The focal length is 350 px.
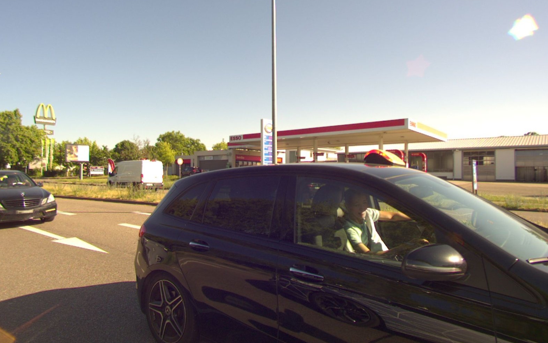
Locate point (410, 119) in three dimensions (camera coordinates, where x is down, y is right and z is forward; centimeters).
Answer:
(-473, 1271, 3366)

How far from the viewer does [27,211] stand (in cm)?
873

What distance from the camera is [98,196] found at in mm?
16571

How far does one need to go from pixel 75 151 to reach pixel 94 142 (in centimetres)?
1754

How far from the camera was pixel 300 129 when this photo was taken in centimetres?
4022

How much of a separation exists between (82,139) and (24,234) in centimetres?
7112

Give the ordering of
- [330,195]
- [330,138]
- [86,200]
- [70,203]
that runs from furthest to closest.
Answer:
[330,138], [86,200], [70,203], [330,195]

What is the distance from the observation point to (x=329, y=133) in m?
38.1

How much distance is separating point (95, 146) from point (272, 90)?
68784mm

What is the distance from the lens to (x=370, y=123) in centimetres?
3537

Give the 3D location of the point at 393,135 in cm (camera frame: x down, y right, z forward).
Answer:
(-388, 1306, 3926)

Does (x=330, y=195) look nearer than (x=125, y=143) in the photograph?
Yes

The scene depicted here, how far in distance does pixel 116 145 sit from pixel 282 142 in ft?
140

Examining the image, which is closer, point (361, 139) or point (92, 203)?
point (92, 203)

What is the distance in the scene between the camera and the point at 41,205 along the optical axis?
29.8 ft

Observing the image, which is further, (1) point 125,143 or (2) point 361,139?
(1) point 125,143

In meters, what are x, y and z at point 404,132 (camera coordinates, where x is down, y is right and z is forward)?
(-3.91, 13.20, 36.69)

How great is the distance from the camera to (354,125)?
3637 centimetres

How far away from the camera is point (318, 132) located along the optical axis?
128ft

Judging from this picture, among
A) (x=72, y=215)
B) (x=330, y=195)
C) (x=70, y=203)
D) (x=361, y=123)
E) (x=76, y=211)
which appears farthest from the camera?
(x=361, y=123)

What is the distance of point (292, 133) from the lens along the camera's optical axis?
41034 mm

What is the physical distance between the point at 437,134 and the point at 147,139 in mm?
37207

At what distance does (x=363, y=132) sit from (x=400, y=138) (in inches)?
376
